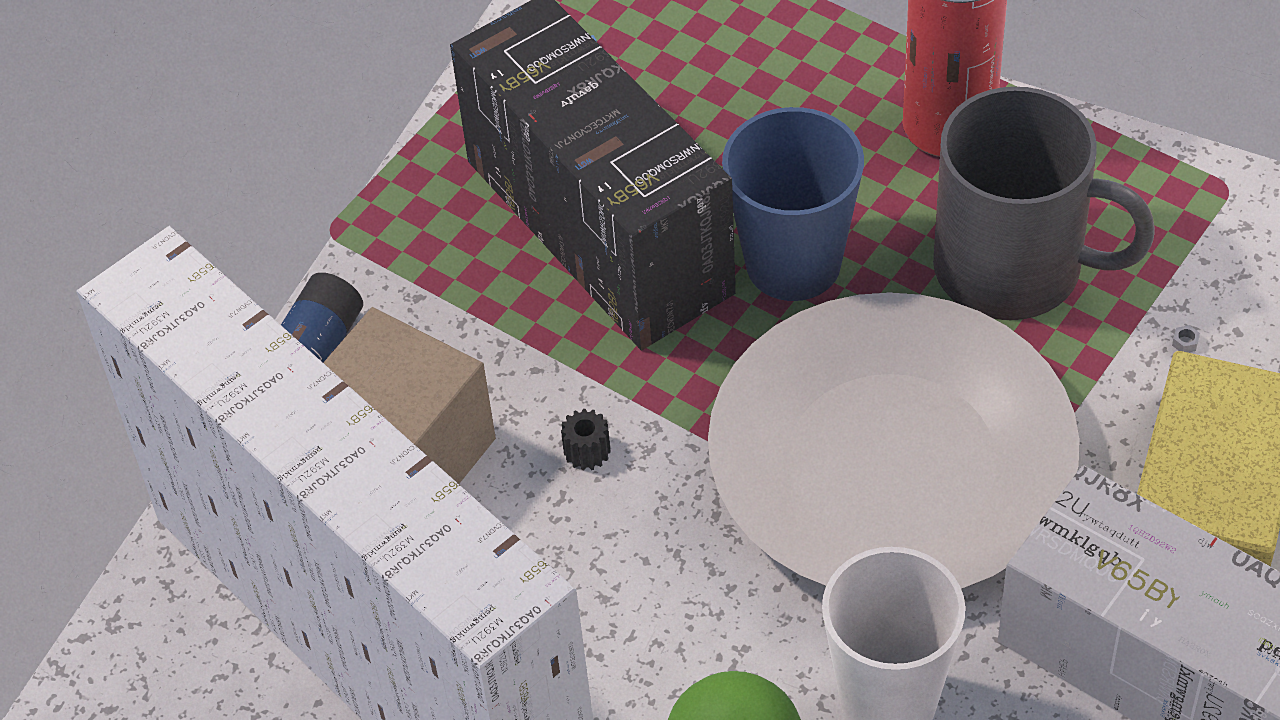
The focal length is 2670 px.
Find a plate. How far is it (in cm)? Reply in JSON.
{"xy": [891, 436], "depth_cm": 139.6}
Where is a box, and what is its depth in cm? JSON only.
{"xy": [326, 508], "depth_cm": 115.6}
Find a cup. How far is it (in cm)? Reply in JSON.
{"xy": [893, 628], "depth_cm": 129.5}
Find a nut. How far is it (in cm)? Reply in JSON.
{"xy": [1186, 333], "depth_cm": 142.8}
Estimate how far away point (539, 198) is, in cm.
145.4
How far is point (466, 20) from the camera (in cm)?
288.7
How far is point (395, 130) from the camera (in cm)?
279.7
